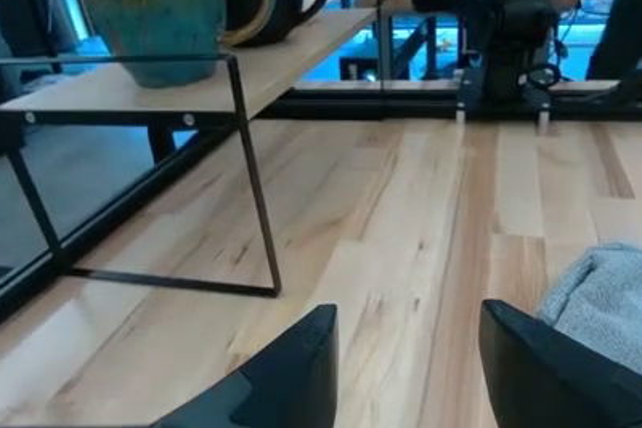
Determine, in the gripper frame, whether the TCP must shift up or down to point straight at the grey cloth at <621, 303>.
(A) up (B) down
(B)
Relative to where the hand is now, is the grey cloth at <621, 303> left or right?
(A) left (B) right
(B)
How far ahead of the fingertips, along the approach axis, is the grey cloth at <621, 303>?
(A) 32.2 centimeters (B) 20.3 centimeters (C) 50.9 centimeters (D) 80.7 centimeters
(B)
